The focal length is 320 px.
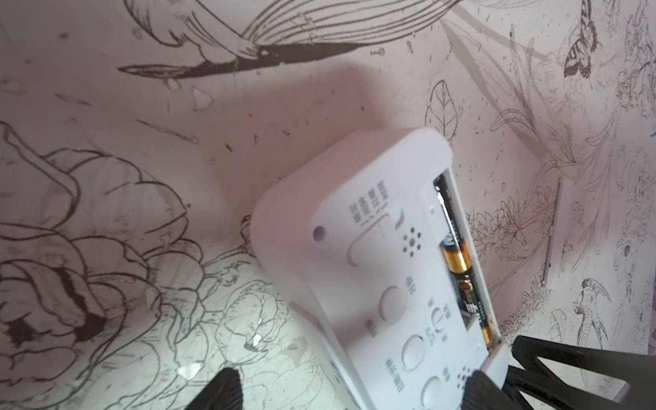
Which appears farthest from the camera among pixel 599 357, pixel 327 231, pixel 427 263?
pixel 599 357

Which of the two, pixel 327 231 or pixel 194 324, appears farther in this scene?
pixel 194 324

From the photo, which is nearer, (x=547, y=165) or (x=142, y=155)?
(x=142, y=155)

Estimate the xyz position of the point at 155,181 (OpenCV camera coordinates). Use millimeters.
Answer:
(-57, -7, 115)

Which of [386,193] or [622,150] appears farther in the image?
[622,150]

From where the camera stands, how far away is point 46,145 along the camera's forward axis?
100 millimetres

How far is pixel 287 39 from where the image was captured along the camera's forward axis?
13.4cm

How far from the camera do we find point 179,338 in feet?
0.403

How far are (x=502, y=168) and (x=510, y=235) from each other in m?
0.051

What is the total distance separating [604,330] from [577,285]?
122mm

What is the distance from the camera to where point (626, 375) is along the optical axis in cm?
16.6

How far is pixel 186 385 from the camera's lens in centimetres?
12.6

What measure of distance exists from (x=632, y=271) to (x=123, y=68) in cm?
60.2

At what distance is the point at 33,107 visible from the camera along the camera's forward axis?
0.322 feet

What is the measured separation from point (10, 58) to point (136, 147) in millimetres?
35

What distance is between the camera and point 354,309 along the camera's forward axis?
10.5 cm

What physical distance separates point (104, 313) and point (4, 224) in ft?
0.116

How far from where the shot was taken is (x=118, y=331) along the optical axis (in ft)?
0.371

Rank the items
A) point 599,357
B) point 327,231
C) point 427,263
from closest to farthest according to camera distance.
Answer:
point 327,231, point 427,263, point 599,357

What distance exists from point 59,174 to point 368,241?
9.4 centimetres

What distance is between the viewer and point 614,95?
13.18 inches

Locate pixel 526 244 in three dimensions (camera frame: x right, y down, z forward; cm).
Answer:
(16.3, 3.0, 25.3)

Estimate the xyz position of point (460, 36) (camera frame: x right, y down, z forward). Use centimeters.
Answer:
(8.1, -9.5, 19.1)
